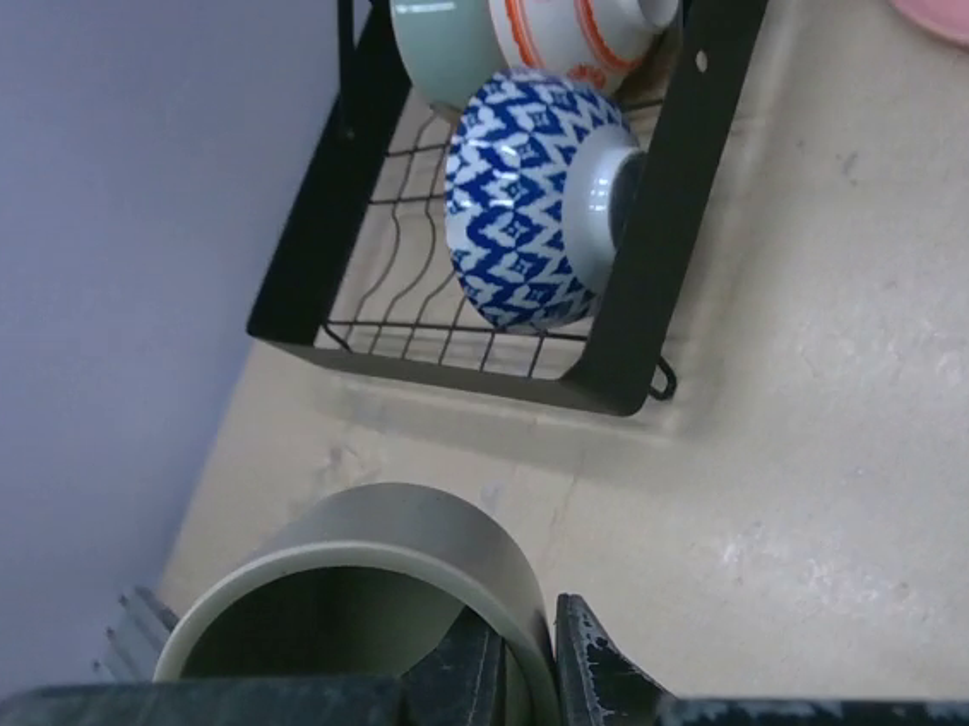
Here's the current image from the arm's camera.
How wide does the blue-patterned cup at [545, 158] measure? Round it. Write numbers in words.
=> three inches
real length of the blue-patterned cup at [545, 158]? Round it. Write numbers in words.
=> four inches
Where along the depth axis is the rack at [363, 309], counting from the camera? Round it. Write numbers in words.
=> twenty inches
